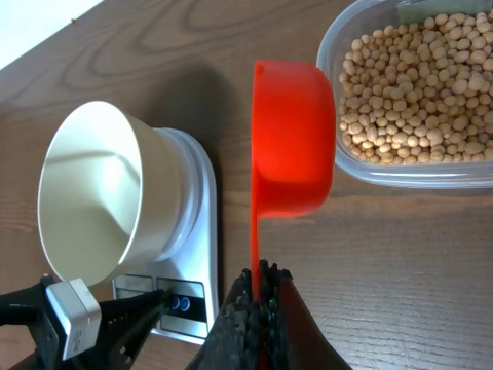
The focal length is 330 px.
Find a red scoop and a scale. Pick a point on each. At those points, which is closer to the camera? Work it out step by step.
Red scoop: at (293, 119), depth ≈ 9.8 cm
Scale: at (184, 270), depth ≈ 33.0 cm
Comparison: 9.8 < 33.0
Closer: red scoop
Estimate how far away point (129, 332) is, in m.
0.293
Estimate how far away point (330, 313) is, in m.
0.268
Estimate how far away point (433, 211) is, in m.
0.235
